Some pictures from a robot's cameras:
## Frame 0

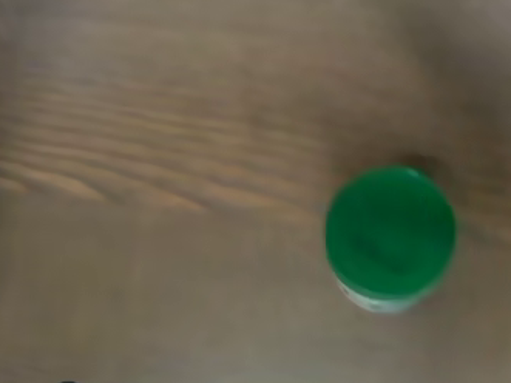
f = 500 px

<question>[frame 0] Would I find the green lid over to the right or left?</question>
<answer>right</answer>
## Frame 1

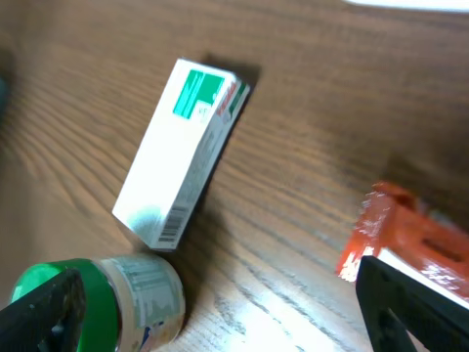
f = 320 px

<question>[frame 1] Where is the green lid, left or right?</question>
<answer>left</answer>
